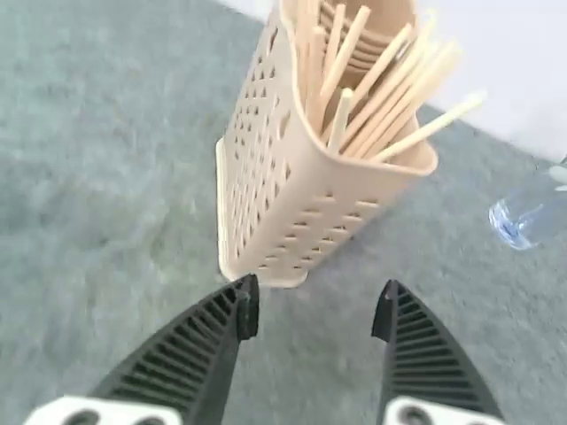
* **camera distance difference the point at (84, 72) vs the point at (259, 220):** 9 cm.
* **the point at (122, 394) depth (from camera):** 8 cm.
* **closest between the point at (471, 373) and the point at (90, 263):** The point at (471, 373).
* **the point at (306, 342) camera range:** 29 cm.
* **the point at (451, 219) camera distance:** 41 cm.
